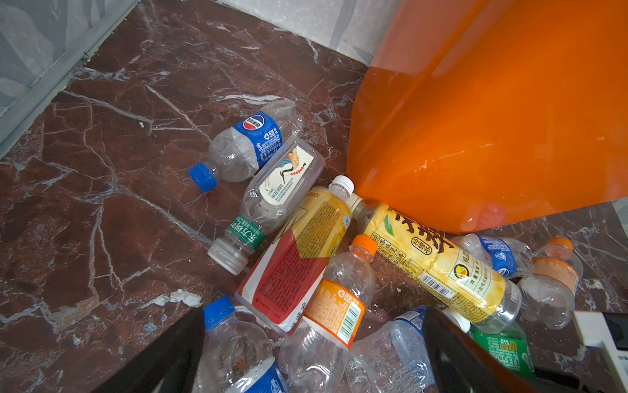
Tell me the width of the yellow-labelled bottle at (438, 265) in the real world. Answer in a sentence.
=> The breadth of the yellow-labelled bottle at (438, 265) is about 6 centimetres.
Depth to the yellow-labelled bottle at (438, 265), please. Answer in a sentence.
=> The distance between the lens and the yellow-labelled bottle at (438, 265) is 26 centimetres.
Depth estimate for the orange-labelled bottle at (336, 306), please. Answer in a sentence.
=> The camera is separated from the orange-labelled bottle at (336, 306) by 22 centimetres.
